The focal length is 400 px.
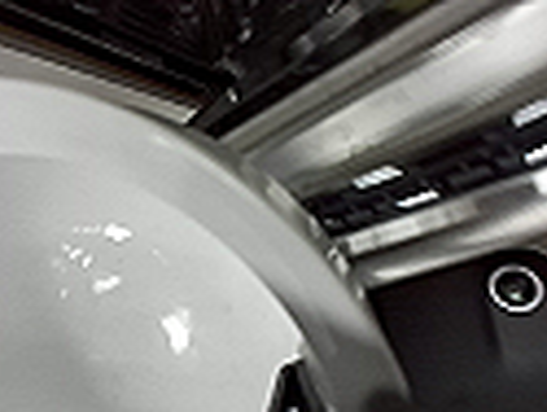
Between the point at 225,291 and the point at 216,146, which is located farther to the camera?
the point at 225,291

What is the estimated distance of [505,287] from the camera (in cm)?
48.7

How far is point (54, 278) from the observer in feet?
0.505

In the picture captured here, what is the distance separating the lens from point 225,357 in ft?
0.484

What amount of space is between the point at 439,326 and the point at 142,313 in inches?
18.74

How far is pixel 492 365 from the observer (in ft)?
1.604

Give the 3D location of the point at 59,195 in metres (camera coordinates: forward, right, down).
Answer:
(0.133, -0.072, -0.004)

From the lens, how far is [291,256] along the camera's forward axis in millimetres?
97

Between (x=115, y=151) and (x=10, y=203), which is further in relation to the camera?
(x=10, y=203)

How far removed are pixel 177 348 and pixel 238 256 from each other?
0.070m

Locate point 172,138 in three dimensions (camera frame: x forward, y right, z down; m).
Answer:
(0.097, -0.025, -0.017)

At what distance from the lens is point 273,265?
0.099m

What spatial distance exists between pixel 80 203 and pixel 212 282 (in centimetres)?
5.3

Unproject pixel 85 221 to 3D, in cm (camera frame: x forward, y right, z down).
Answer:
(14.2, -6.8, 0.6)

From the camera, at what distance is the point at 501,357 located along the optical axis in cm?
48.5

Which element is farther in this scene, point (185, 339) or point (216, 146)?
point (185, 339)

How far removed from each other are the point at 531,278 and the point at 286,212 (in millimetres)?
491

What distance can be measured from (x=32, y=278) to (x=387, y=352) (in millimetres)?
136

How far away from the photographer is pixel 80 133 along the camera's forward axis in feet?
0.339

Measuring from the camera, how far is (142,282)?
149 millimetres

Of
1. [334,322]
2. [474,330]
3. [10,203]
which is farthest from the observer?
[474,330]

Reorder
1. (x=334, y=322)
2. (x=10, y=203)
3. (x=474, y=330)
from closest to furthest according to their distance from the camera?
(x=334, y=322), (x=10, y=203), (x=474, y=330)

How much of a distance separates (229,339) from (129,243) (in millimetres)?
51
